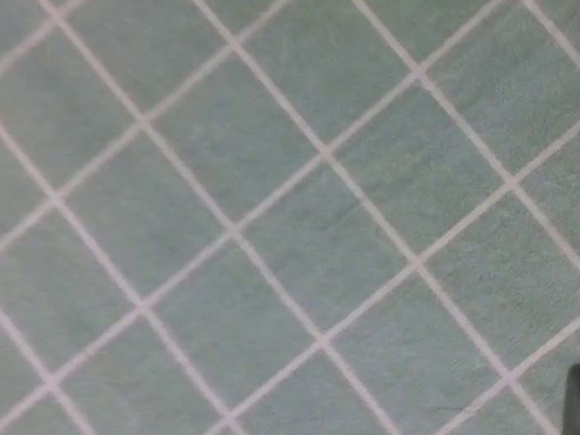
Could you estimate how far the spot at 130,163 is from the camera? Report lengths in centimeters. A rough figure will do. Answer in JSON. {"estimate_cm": 27}
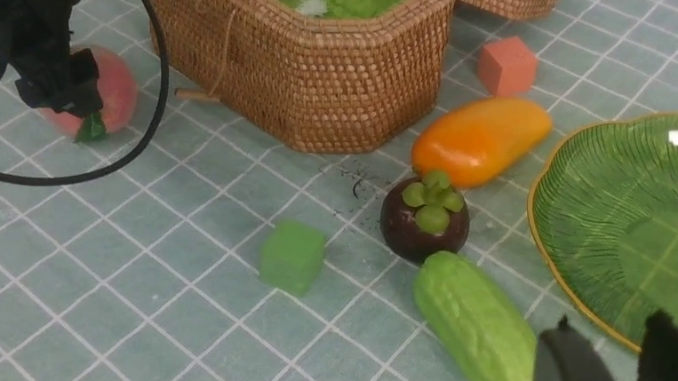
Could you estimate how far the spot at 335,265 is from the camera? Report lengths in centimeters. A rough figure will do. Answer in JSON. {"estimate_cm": 59}
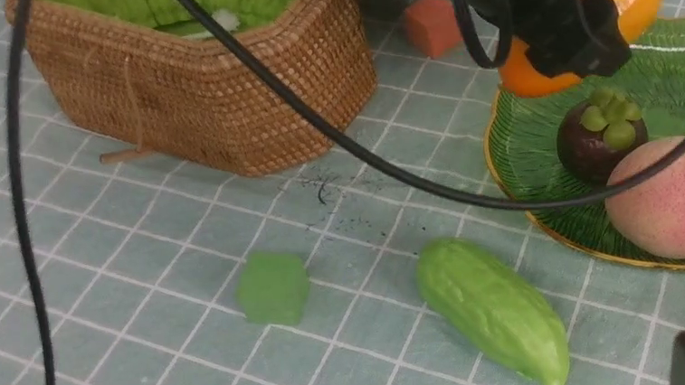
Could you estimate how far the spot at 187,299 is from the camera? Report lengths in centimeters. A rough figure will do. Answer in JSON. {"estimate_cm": 59}
